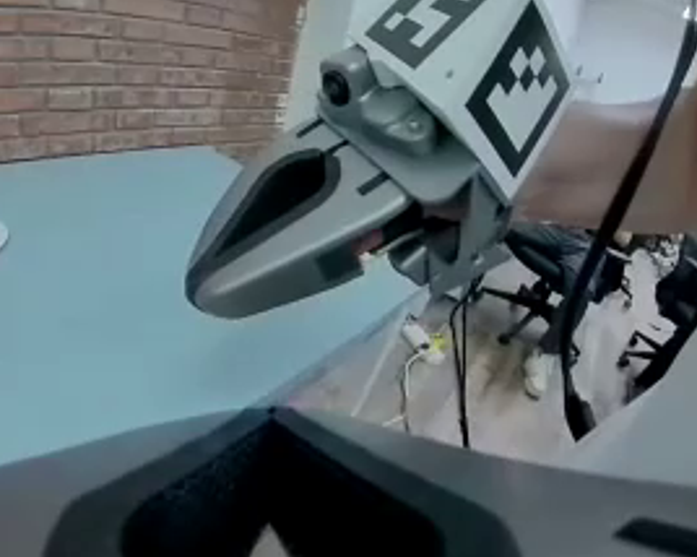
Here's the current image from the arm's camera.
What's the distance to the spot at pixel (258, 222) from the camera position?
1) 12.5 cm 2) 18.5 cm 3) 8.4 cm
2) 18.5 cm
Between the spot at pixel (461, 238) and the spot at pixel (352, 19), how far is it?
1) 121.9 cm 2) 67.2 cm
1) 121.9 cm
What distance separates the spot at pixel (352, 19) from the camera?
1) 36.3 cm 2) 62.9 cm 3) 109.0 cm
3) 109.0 cm
